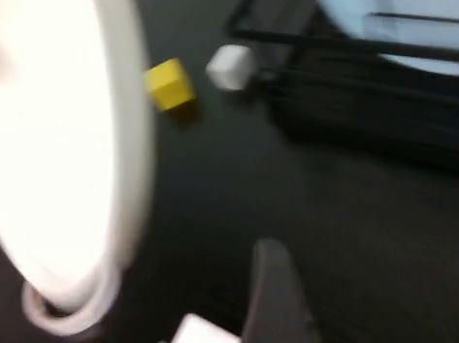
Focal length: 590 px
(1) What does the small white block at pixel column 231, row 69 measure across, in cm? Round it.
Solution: approx. 5 centimeters
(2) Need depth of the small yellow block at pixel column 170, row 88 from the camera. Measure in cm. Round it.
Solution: approx. 63 centimeters
